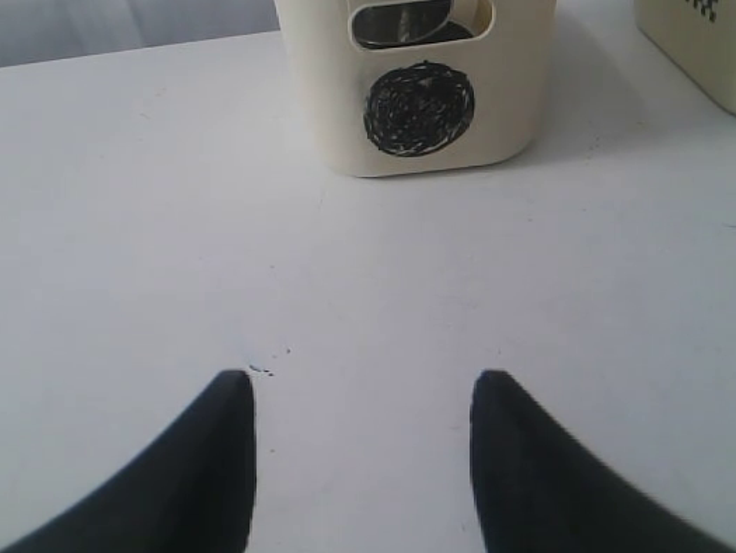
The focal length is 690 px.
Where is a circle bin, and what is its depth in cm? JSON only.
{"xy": [438, 101], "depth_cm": 38.6}
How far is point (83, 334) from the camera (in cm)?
35.4
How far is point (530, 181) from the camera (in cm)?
42.1
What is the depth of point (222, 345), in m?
0.335
